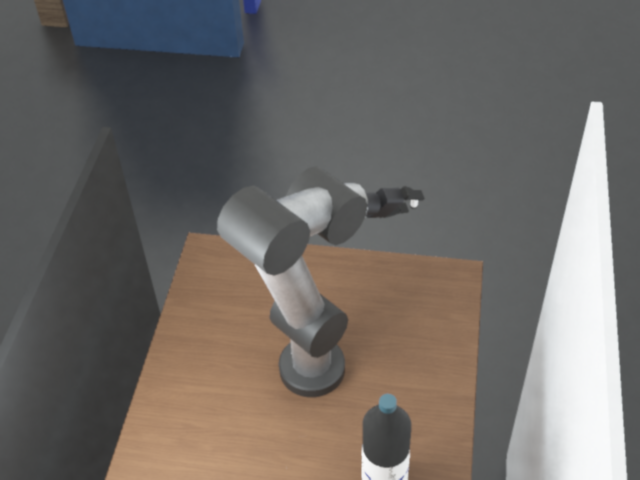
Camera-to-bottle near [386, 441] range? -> The bottle near [386, 441] sits about 1.62 m away.
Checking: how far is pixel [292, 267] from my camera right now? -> 1.64 m, roughly.
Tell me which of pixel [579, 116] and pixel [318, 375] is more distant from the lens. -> That would be pixel [579, 116].
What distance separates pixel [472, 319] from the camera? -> About 2.09 m from the camera.
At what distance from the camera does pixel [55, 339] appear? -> It's 1.89 m away.
